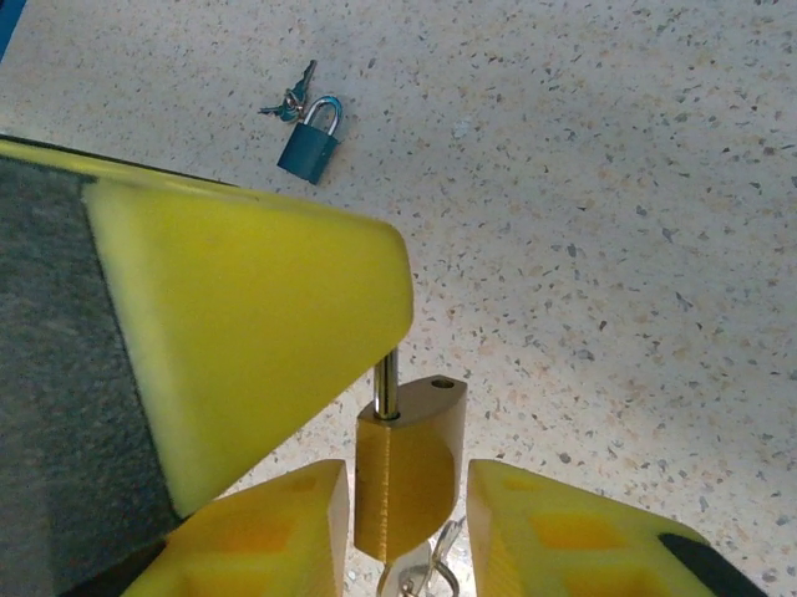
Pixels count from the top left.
For the key, what's the left/right correction for the gripper in centimeters? Leave out the unit. Count left as positive.
5.5
Is the key beyond where the jaws end up after a 10 cm advance along their pointing direction? (Y/N)
Y.
How far off are the gripper fingertips from the brass padlock in centimeters? Leave out the unit.
0.9
